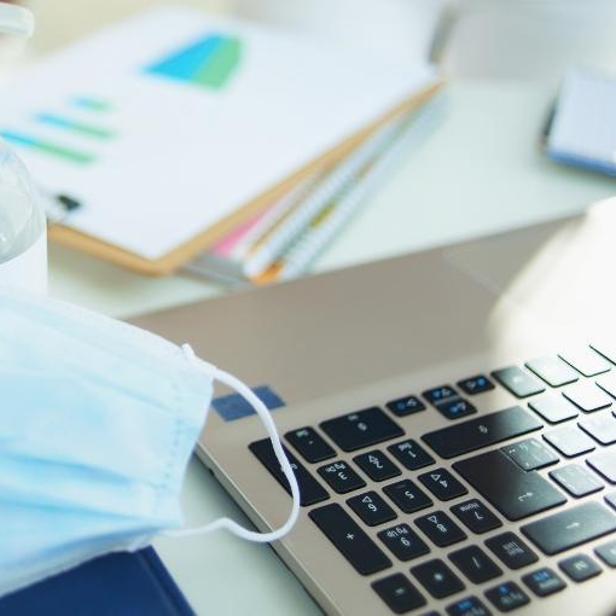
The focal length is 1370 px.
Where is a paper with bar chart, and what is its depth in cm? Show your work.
Location: (184, 121)
Edges: (13, 146), (430, 77)
Size in pixels = sqrt((430 - 13)^2 + (146 - 77)^2) = 423 px
True size ≈ 20.0 cm
Distance = focal length * true size / size in pixels = 1370 * 20.0 / 423 = 64.8 cm
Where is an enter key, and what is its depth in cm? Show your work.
Location: (509, 484)
Edges: (458, 462), (557, 506)
Size in pixels = sqrt((557 - 458)^2 + (506 - 462)^2) = 108 px
True size ≈ 3.4 cm
Distance = focal length * true size / size in pixels = 1370 * 3.4 / 108 = 43.1 cm
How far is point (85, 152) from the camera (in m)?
0.612
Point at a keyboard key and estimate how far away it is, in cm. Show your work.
Location: (481, 431)
Edges: (425, 443), (538, 419)
Size in pixels = sqrt((538 - 425)^2 + (443 - 419)^2) = 116 px
True size ≈ 3.7 cm
Distance = focal length * true size / size in pixels = 1370 * 3.7 / 116 = 43.7 cm
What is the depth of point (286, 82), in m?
0.684
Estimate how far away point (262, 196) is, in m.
0.577
